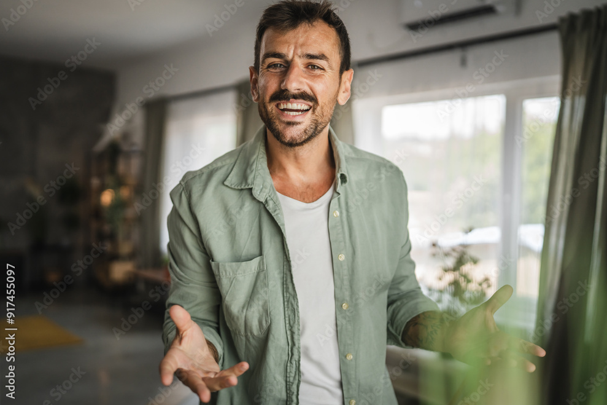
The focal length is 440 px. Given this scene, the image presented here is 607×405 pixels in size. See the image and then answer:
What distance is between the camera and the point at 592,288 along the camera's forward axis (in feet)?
7.19

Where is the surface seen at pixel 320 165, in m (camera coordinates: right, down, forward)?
(0.04, -0.10, 1.20)

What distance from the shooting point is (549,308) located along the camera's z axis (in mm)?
2338

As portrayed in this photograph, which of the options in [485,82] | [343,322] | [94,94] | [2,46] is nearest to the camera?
[343,322]

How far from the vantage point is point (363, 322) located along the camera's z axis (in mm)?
1096

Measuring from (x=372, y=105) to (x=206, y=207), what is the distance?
249 centimetres

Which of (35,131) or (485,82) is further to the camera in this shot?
(35,131)

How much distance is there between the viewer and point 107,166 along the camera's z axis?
18.8 feet

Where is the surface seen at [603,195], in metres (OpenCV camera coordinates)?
(1.49, -0.03, 2.20)

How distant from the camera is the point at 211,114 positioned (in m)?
4.60

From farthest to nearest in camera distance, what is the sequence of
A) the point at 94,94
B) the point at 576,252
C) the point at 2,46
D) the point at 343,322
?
1. the point at 94,94
2. the point at 2,46
3. the point at 576,252
4. the point at 343,322

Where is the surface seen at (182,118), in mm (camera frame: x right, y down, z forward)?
(-1343, -927, 4932)

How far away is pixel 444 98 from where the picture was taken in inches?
114

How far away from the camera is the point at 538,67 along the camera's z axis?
252 cm

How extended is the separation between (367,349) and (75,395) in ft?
9.11

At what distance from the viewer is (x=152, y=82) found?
5253 mm

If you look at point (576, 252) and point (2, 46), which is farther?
point (2, 46)

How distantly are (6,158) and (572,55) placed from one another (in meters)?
6.00

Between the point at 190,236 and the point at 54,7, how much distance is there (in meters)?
3.68

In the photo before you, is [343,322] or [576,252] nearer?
[343,322]

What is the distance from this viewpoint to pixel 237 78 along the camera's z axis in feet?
13.7

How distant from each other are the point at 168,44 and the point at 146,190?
170 cm

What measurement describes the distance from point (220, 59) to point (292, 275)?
3.71 meters
